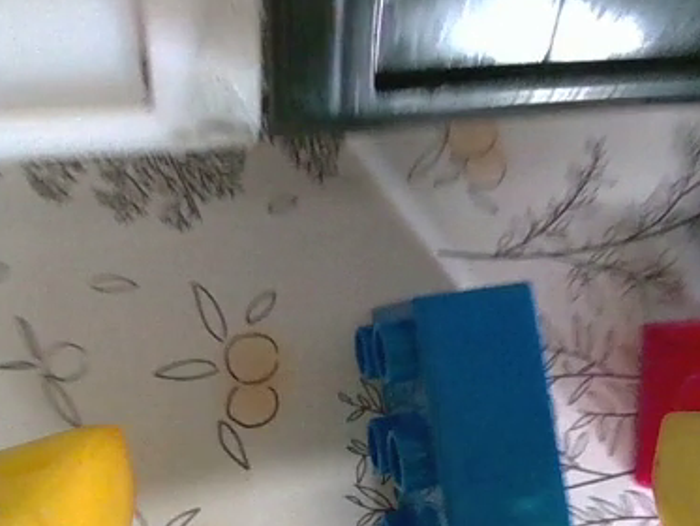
Query: How far away from the viewer does the spot at pixel (259, 523) sit? Use m.
Result: 0.132 m.
Query: camera to the blue lego at (477, 470) longer than camera to the spot at pixel (633, 453)?
Result: No.
Query: Which is nearer in depth, the spot at pixel (562, 130) or the black bin at (601, 38)?
Result: The black bin at (601, 38).
